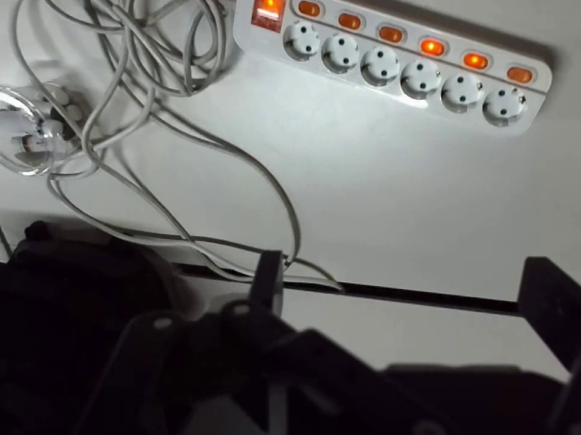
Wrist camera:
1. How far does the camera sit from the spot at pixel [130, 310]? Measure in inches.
roughly 26.4 in
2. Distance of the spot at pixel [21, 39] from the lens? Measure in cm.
roughly 60.6 cm
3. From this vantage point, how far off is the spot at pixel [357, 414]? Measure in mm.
roughly 74 mm
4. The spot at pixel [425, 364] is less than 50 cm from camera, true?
no
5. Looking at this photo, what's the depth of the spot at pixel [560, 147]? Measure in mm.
roughly 448 mm
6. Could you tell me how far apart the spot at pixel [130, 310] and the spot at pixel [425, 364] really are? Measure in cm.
roughly 44.2 cm
